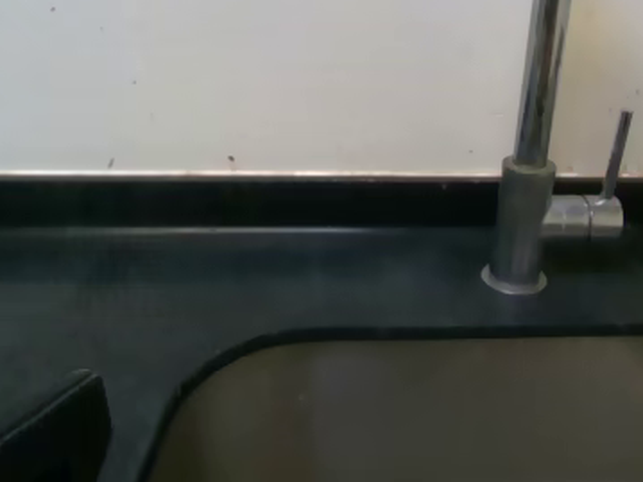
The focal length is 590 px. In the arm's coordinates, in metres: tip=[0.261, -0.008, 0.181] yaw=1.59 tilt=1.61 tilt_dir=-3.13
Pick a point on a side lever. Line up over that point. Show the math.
Side lever: pixel (582, 217)
Spot straight below the gripper: below the image
Error right in the image ≈ 0.130 m
Error up in the image ≈ 0.302 m
Image right, in the arm's axes = (cos(yaw), sin(yaw)) = (cos(1.59), sin(1.59)) = (-0.019, 1.000)
Image up, in the arm's axes = (-sin(yaw), cos(yaw)) = (-1.000, -0.019)
Move = error right × image right + error up × image up = 0.130 × (-0.019, 1.000) + 0.302 × (-1.000, -0.019) = (-0.304, 0.124) m
New position = tip + move = (0.261, -0.008) + (-0.304, 0.124) = (-0.043, 0.116) m
Distance to move = √((-0.304)² + 0.124²) = 0.328 m
Lined up before moving (within 0.02 m)? 0.328 ≥ 0.02, so no
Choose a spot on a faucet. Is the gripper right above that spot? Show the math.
Faucet: pixel (540, 215)
Spot straight below the gripper: below the image
Error right in the image ≈ 0.096 m
Error up in the image ≈ 0.289 m
Image right, in the arm's axes = (cos(yaw), sin(yaw)) = (cos(1.59), sin(1.59)) = (-0.019, 1.000)
Image up, in the arm's axes = (-sin(yaw), cos(yaw)) = (-1.000, -0.019)
Move = error right × image right + error up × image up = 0.096 × (-0.019, 1.000) + 0.289 × (-1.000, -0.019) = (-0.291, 0.091) m
New position = tip + move = (0.261, -0.008) + (-0.291, 0.091) = (-0.030, 0.083) m
Distance to move = √((-0.291)² + 0.091²) = 0.305 m
Lined up (within 0.02 m)? 0.305 ≥ 0.02, so no
